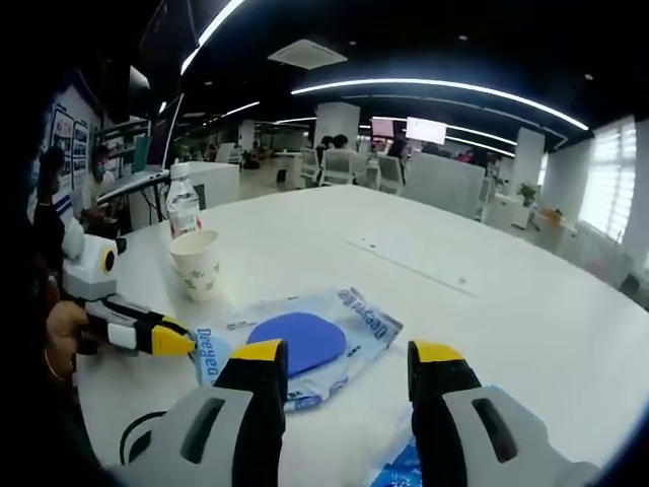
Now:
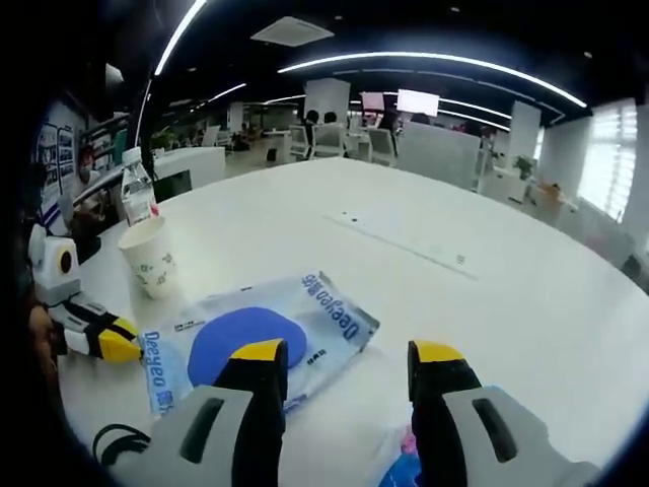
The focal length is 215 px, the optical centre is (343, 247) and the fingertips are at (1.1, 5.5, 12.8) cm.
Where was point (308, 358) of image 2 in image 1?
[348, 352]
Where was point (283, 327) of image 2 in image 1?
[326, 328]
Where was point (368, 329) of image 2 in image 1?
[394, 330]
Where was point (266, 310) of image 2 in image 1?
[311, 315]
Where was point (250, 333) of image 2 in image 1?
[298, 333]
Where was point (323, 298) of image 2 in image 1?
[358, 308]
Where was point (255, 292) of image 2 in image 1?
[301, 301]
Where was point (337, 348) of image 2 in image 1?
[369, 345]
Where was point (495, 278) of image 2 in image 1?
[493, 297]
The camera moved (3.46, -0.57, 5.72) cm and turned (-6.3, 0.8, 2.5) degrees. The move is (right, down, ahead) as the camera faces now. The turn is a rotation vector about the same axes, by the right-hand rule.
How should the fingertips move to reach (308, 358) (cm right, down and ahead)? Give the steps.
In image 1: (348, 352)
Lens distortion: too large to triangulate
Depth by eye: about 15.5 cm
Right of the camera: about -2.8 cm
Down from the camera: about 9.0 cm
From the fingertips = (right, down, depth) - fingertips = (-2.8, 9.0, 15.5) - (1.1, 5.5, 12.8) = (-3.9, 3.5, 2.7) cm
Between the fingers? no
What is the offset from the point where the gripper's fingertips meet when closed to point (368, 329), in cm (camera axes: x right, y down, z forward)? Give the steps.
In image 1: (394, 330)
Lens distortion: small
With the camera's turn undone = (394, 330) rotated by (6.3, -0.8, -2.5) degrees = (392, 302)
Disparity in y = 302 - 329 = -27 px
Pixels from centre = 302 - 247 = 55 px
Depth = (focal length * move down - pixels from centre * move ahead) / disparity = (215 * (-0.57) - 55 * 5.72) / (-27) = (-122.55 - 314.6) / (-27) = -437.15 / (-27) = 16.2 cm
Right of the camera: about 2.0 cm
Down from the camera: about 6.6 cm
From the fingertips = (right, down, depth) - fingertips = (2.0, 6.6, 16.2) - (1.1, 5.5, 12.8) = (0.9, 1.1, 3.4) cm
Between the fingers? no
